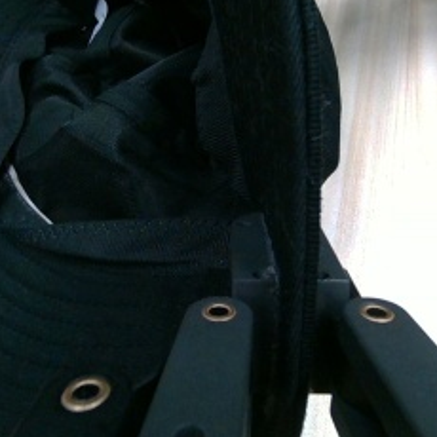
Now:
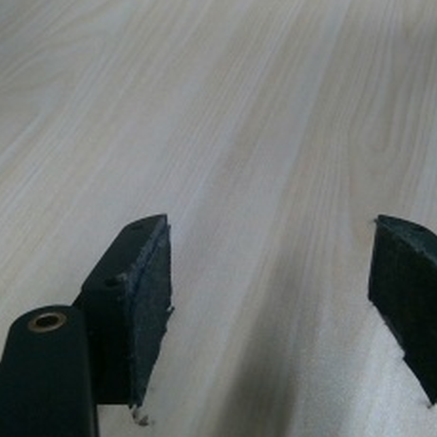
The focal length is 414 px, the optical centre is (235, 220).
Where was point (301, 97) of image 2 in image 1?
hidden
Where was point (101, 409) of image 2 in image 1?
out of view
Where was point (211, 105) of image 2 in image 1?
hidden
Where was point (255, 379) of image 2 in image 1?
out of view
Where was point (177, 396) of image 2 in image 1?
out of view
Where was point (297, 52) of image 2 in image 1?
hidden
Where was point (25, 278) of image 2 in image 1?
out of view
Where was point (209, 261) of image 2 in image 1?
out of view
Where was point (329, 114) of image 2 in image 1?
hidden
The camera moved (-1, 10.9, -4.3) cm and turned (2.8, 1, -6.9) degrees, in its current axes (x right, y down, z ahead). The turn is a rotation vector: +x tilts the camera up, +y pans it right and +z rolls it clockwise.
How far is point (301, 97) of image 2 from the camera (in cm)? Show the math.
Same point in image 1: hidden, so can't triangulate
Depth by eye ≈ 21.5 cm
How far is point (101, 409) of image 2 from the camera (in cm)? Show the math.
Same point in image 1: out of view, so can't triangulate
Depth by eye ≈ 13.0 cm
